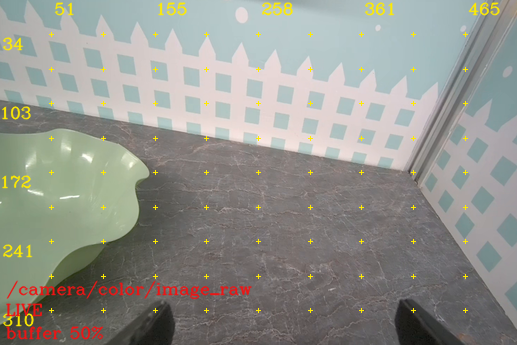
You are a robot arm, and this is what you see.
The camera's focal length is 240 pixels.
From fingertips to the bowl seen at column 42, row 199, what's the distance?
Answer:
0.325 metres
